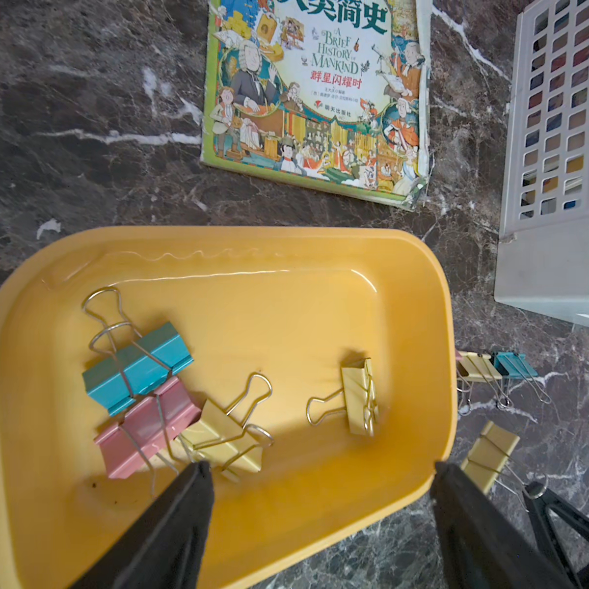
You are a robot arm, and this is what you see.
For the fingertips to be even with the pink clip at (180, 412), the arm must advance 7 centimeters.
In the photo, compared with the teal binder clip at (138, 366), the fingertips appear lower.
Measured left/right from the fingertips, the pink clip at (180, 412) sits 8 centimeters left.
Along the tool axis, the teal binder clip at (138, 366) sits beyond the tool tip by 8 centimeters.
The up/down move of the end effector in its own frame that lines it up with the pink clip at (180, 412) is 5 centimeters down.
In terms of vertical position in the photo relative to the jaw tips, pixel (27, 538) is further down.
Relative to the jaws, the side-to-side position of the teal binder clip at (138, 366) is 10 centimeters left.
